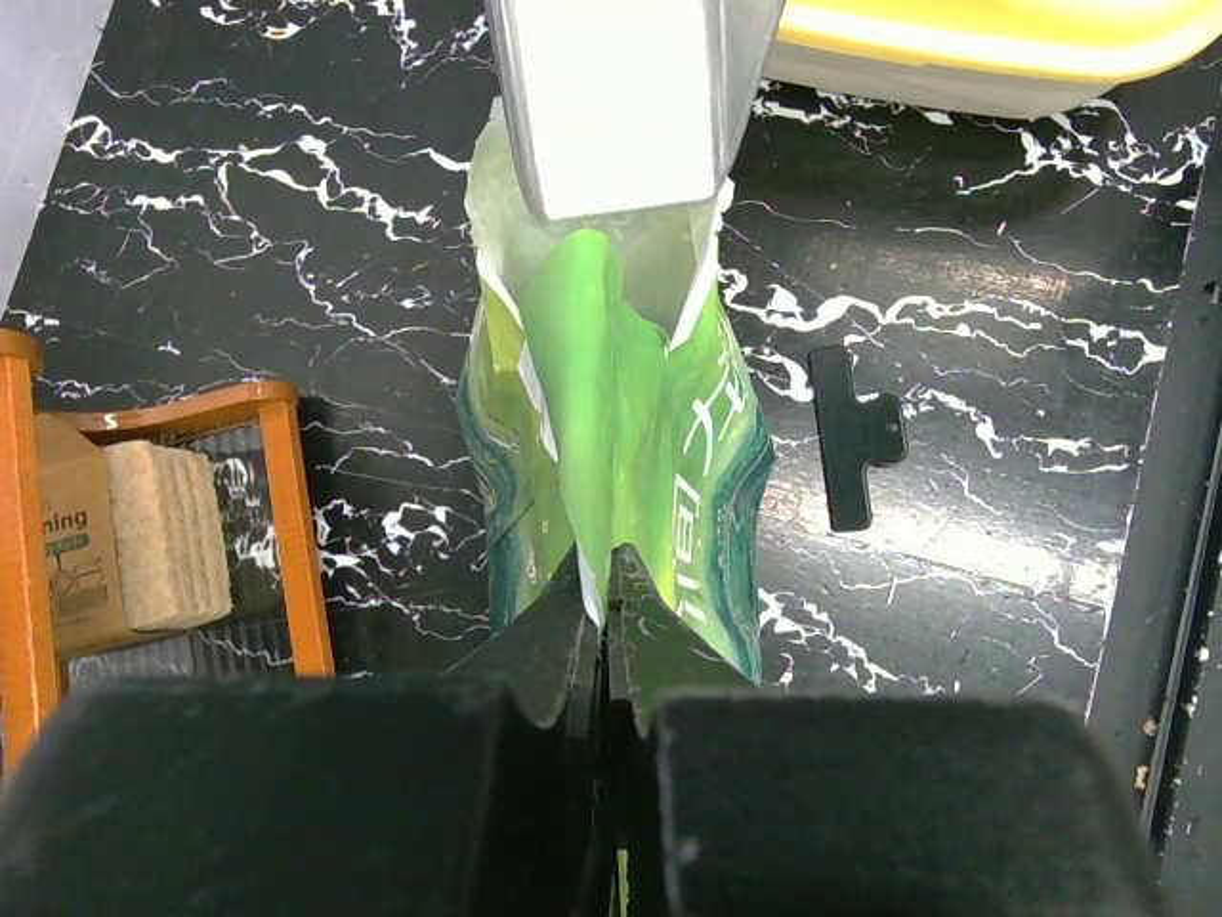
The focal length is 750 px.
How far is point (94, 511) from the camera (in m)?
0.389
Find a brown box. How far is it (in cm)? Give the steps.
Location: (79, 530)
Endpoints: (48, 414), (102, 651)
Apparent size = √((102 - 48)² + (651 - 414)²) = 243 px
Physical size ≈ 12.6 cm
Distance = focal length · physical size / apparent size = 750 · 12.6 / 243 = 38.9 cm
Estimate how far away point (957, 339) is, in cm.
40.6
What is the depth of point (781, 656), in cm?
39.8
